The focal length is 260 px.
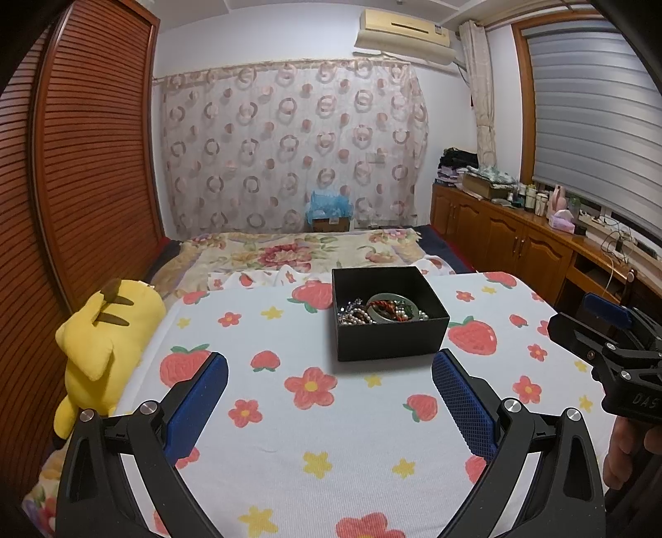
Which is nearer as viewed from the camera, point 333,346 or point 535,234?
point 333,346

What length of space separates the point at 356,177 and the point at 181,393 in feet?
7.156

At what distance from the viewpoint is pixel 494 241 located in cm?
142.7

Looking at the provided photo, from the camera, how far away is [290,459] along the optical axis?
0.592 ft

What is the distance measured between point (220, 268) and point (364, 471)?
41.73 inches

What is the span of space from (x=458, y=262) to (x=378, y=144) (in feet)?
4.344

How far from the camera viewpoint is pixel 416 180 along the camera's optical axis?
210.1cm

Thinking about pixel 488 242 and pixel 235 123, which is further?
pixel 235 123

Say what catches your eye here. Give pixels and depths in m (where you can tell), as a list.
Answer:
- pale green bangle [391,304]
- yellow plush toy [104,331]
- strawberry blanket [331,414]: 0.224 m

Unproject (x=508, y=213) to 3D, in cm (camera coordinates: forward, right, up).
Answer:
(127.0, 111.8, 42.6)

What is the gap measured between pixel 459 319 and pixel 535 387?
15.9cm

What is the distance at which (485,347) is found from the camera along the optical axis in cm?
28.6

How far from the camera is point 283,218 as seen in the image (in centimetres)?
211.0

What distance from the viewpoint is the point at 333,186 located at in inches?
80.87

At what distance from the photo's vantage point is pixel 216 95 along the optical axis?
149.0cm

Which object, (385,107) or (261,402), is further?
(385,107)

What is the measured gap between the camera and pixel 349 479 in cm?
16.4

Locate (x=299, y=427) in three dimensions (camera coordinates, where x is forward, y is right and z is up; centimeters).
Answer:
(21.1, -2.9, -13.7)
